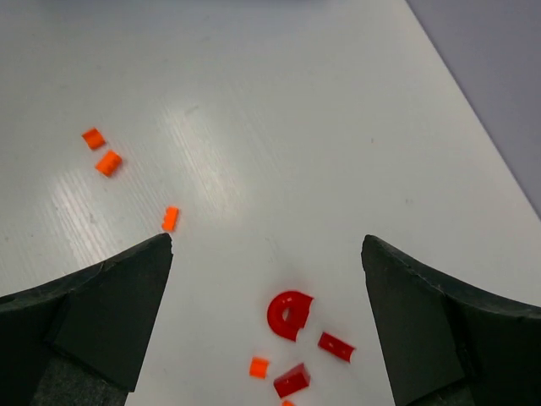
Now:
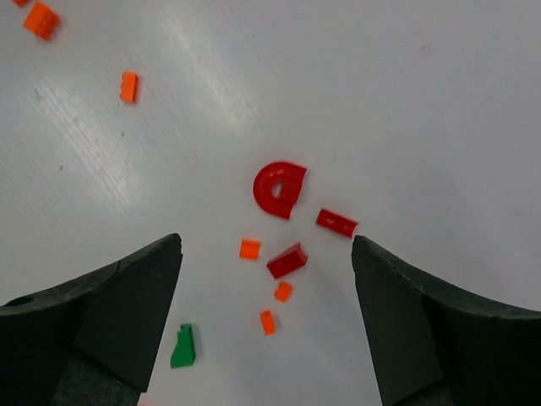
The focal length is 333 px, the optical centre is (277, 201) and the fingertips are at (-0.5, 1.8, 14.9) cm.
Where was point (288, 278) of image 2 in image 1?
[292, 398]
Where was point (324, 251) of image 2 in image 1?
[325, 374]
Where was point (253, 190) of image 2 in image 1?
[266, 314]
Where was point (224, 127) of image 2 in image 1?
[246, 257]
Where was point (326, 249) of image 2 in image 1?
[327, 371]
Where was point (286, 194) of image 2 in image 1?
[293, 318]
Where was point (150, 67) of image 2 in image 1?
[189, 203]
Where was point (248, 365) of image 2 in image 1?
out of view
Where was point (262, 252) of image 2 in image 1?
[270, 370]
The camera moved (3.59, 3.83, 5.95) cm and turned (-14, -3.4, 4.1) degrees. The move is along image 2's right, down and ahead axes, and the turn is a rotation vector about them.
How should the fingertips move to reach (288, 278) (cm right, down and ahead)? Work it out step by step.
In image 1: (292, 398)
Lens distortion: small
Corrected for the turn = (292, 398) rotated by (14, 3.4, -4.1) degrees = (319, 299)
Disparity in x = 319 - 288 = 31 px
Pixels from centre = 319 - 277 = 42 px
Depth = (focal length × move right - pixels from centre × move ahead) / disparity = (333 × 3.59 - 42 × 5.95) / 31 = (1195.47 - 249.9) / 31 = 945.57 / 31 = 30.5 cm
Right of the camera = (x - centre x) × depth / focal length = (288 - 277) × 30.5 / 333 = 1.0 cm
Down from the camera = (y - centre y) × depth / focal length = (278 - 201) × 30.5 / 333 = 7.1 cm
Offset = (right, down, depth) - fingertips = (1.0, 7.1, 30.5) - (-0.5, 1.8, 14.9) = (1.5, 5.3, 15.6) cm
Between the fingers? no
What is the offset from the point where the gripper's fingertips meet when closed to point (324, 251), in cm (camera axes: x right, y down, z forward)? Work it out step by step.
In image 1: (325, 374)
Lens distortion: small
Corrected for the turn = (325, 374) rotated by (14, 3.4, -4.1) degrees = (349, 278)
Disparity in y = 278 - 251 = 27 px
Pixels from centre = 278 - 201 = 77 px
Depth = (focal length × move down - pixels from centre × move ahead) / disparity = (333 × 3.83 - 77 × 5.95) / 27 = (1275.39 - 458.15) / 27 = 817.24 / 27 = 30.3 cm
Right of the camera = (x - centre x) × depth / focal length = (324 - 277) × 30.3 / 333 = 4.3 cm
Down from the camera = (y - centre y) × depth / focal length = (251 - 201) × 30.3 / 333 = 4.5 cm
Offset = (right, down, depth) - fingertips = (4.3, 4.5, 30.3) - (-0.5, 1.8, 14.9) = (4.8, 2.7, 15.4) cm
Between the fingers? no
